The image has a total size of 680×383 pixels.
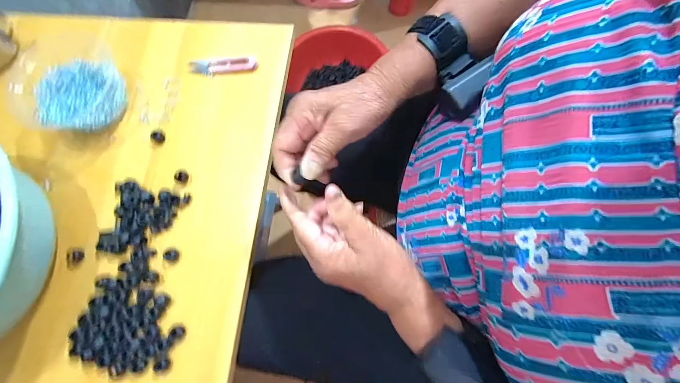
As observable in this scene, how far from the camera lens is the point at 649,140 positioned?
0.14 meters

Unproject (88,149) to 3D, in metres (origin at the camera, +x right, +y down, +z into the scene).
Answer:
(-0.343, -0.057, 0.410)

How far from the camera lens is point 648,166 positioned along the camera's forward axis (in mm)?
140

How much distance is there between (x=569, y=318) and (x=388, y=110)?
0.656 ft

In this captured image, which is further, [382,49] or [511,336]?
[382,49]

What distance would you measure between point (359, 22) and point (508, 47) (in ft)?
3.23

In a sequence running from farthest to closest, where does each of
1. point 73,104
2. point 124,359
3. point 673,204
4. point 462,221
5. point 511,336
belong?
point 73,104, point 124,359, point 462,221, point 511,336, point 673,204

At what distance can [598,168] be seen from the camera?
0.15 metres

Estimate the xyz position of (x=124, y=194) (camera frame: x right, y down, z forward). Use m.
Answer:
(-0.276, 0.004, 0.385)

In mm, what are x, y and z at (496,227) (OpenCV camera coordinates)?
(109, 25, 208)

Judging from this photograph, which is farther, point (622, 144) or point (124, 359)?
point (124, 359)

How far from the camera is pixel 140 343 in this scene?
34.1 cm

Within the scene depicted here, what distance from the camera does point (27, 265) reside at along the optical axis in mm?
350

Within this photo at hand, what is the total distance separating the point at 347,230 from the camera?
26.5 cm

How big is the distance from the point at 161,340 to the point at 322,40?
0.86 metres

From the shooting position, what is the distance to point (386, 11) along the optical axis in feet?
3.43

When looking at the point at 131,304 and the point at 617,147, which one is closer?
the point at 617,147

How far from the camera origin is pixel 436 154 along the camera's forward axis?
0.30m

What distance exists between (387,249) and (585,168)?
0.14 m

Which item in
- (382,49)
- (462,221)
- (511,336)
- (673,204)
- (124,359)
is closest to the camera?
(673,204)

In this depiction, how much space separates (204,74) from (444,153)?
0.35m

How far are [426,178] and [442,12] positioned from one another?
0.511 ft

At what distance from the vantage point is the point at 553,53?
177mm
